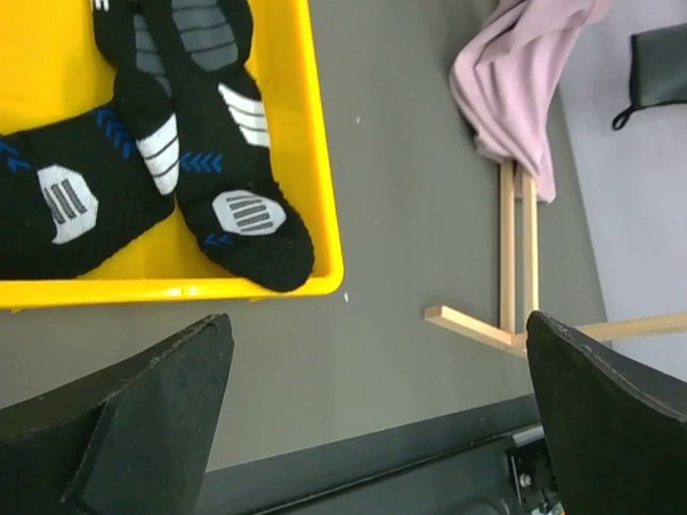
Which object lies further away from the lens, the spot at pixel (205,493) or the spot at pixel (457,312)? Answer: the spot at pixel (457,312)
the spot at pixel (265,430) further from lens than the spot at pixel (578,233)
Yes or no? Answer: no
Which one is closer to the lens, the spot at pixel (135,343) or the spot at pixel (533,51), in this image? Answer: the spot at pixel (135,343)
